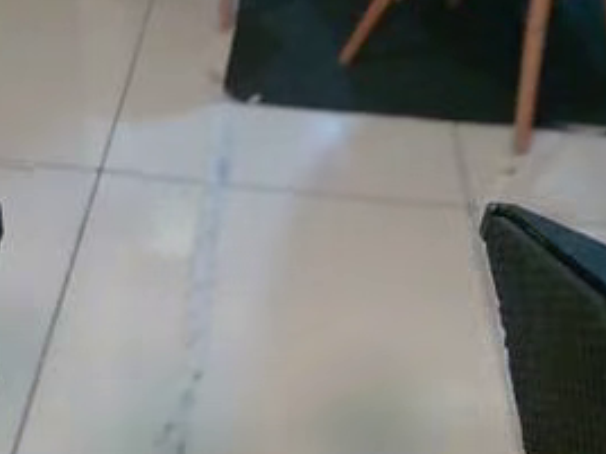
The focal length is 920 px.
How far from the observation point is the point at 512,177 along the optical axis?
1.384 m

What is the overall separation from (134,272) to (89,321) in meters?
0.097

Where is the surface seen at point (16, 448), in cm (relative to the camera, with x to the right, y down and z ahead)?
(-30.0, 23.3, 96.9)

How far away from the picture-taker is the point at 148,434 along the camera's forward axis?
3.279 ft

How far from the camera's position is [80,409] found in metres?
1.009

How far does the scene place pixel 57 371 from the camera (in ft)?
3.422

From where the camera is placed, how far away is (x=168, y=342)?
1.090 m

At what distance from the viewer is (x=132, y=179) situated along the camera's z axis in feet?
4.262

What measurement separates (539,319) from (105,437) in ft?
3.102

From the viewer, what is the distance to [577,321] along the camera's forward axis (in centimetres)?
9.2

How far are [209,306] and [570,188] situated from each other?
22.14 inches

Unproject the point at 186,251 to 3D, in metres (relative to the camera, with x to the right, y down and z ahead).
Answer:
(-0.152, 0.031, 1.202)

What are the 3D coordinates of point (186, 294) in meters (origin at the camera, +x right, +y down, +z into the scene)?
(-0.145, 0.082, 1.149)

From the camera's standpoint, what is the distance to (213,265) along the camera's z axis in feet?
3.904

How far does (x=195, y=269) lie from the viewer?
1180 millimetres
